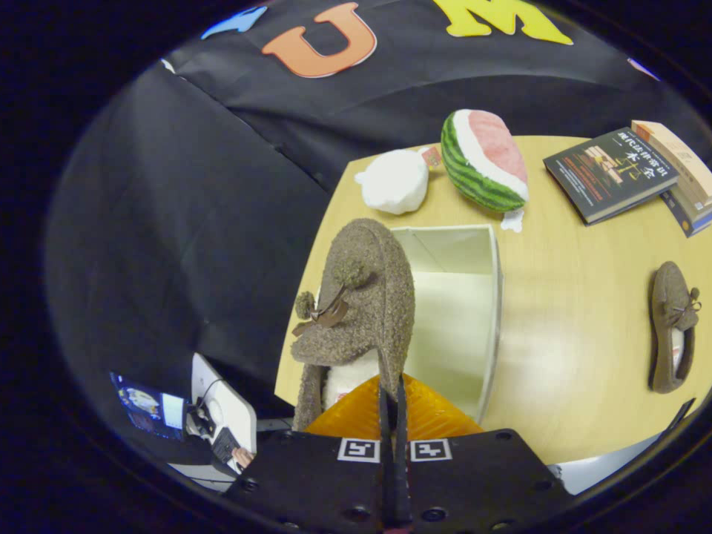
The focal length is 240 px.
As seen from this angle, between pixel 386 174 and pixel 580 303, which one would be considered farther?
pixel 386 174

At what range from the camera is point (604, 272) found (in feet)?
0.720

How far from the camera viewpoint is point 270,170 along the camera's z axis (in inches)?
32.94

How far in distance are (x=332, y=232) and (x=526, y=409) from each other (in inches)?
23.98

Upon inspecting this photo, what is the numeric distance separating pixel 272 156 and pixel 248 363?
1.048 metres

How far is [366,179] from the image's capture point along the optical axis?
1.540ft

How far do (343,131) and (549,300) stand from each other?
0.801 meters

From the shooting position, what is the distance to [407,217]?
495mm

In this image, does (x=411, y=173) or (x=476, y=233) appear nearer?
(x=476, y=233)

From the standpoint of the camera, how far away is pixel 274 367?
1081 millimetres

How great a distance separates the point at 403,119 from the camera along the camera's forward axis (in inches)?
23.03

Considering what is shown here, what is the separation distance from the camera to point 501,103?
0.397 metres

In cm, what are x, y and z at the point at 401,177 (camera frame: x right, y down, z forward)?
(8.0, -19.4, 41.6)

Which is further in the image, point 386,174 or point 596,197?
point 386,174

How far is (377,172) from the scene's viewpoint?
1.444 feet

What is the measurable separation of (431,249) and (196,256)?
33.60 inches

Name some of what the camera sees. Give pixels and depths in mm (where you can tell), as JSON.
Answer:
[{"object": "table", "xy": [587, 245], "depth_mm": 253}, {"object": "open box", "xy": [494, 296]}]

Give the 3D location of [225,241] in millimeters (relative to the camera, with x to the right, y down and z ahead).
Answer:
(-516, -113, 829)
